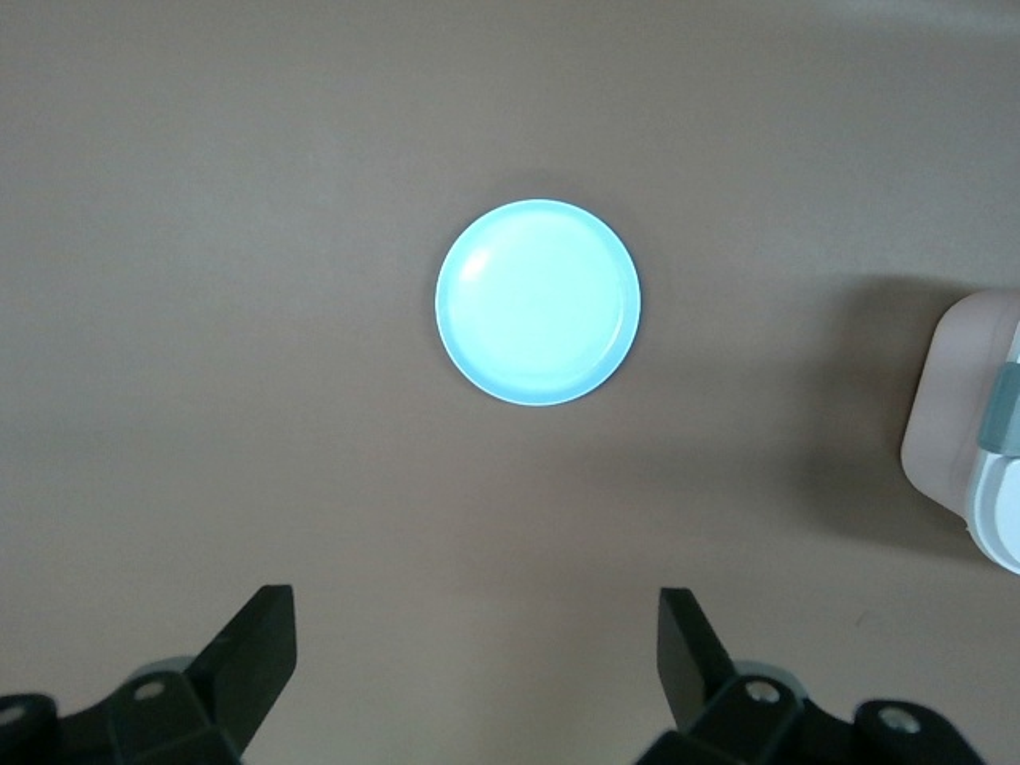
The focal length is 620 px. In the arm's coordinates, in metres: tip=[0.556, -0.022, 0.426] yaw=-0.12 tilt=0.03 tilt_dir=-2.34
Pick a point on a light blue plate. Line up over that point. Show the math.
Light blue plate: pixel (536, 290)
Going straight down, the gripper lands at: (513, 405)
Gap right in the image ≈ 0.024 m
Gap up in the image ≈ 0.106 m
Image right, in the arm's axes = (cos(yaw), sin(yaw)) = (cos(-0.12), sin(-0.12)) = (0.993, -0.120)
Image up, in the arm's axes = (-sin(yaw), cos(yaw)) = (0.120, 0.993)
Move = gap right × image right + gap up × image up = 0.024 × (0.993, -0.120) + 0.106 × (0.120, 0.993) = (0.037, 0.102) m
Target = tip + move = (0.556, -0.022) + (0.037, 0.102) = (0.593, 0.080) m
Length of the move = √(0.037² + 0.102²) = 0.109 m
Lined up before moving (within 0.02 m)? 0.109 ≥ 0.02, so no
